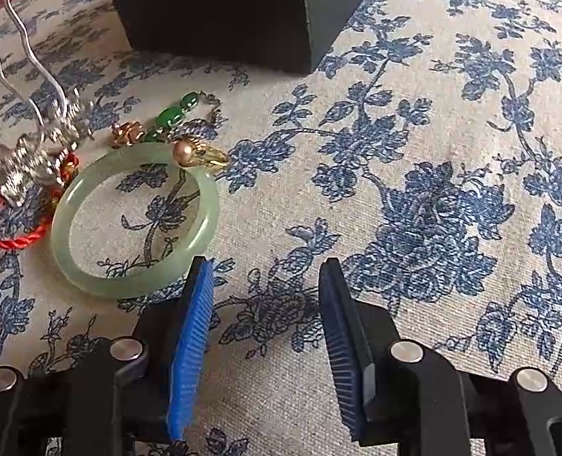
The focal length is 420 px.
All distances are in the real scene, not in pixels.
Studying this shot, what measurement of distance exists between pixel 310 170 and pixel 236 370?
0.08 meters

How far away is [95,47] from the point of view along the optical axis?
251mm

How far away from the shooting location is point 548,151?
6.06 inches

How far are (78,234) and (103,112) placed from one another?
80mm

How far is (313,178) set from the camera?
0.16 metres

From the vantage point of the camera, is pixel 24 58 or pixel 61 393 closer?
pixel 61 393

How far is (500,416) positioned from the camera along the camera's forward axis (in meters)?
0.07

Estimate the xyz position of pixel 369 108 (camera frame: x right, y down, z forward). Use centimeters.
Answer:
(4.0, -5.3, 18.2)

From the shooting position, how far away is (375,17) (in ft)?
0.75

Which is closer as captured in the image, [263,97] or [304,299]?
[304,299]

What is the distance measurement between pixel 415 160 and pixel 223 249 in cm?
8.3

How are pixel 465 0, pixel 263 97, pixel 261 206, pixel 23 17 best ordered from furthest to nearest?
pixel 23 17 → pixel 465 0 → pixel 263 97 → pixel 261 206

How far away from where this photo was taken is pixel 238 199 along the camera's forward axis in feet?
0.53

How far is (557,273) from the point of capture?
0.12 metres

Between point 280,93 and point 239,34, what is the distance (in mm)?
38

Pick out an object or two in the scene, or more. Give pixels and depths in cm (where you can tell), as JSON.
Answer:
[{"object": "gold ring", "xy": [194, 151]}, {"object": "silver hair comb", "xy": [13, 164], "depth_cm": 12.0}, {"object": "jade bangle", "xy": [132, 233]}, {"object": "red cord bracelet", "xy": [18, 242]}, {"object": "blue floral bedspread", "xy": [507, 185], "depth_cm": 14.8}]

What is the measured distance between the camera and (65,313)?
0.14m

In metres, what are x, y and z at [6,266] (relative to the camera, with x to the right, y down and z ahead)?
(-0.118, 0.021, 0.154)
